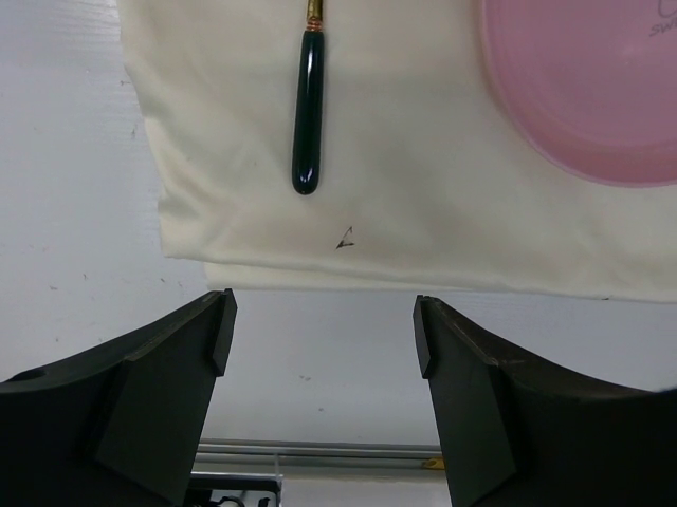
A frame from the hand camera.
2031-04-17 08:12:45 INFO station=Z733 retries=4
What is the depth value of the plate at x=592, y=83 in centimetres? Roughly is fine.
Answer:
21cm
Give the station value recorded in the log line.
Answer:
Z733
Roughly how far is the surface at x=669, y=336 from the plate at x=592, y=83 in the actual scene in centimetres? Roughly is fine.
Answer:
21cm
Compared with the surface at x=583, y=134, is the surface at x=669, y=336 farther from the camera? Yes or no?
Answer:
yes
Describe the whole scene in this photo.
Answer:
A robot gripper with two dark jaws reaches over a white surface partly covered by a cream cloth. On the cloth lie a utensil with a glossy dark green handle and a round pink dish that runs out of view. A metallic rail and some dark parts show at the bottom edge.
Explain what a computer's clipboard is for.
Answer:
It temporarily holds copied or cut content so that it can be pasted elsewhere.
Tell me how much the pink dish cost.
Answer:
The photo can't show what the pink dish cost.
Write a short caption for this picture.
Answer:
Gripper above a cream cloth with a pink dish
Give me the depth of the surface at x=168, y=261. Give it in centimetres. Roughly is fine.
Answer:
27cm
